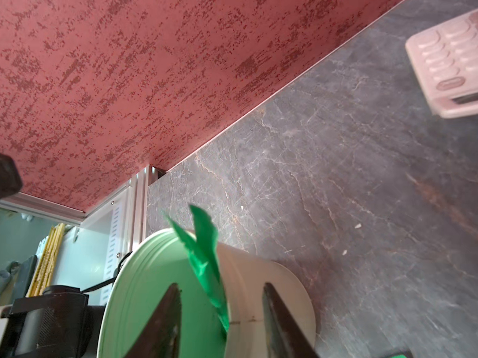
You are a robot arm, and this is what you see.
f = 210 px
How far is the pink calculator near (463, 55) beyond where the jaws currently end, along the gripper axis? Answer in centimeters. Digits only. 16.5
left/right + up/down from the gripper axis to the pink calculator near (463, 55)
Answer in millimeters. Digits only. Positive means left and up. -229, 99
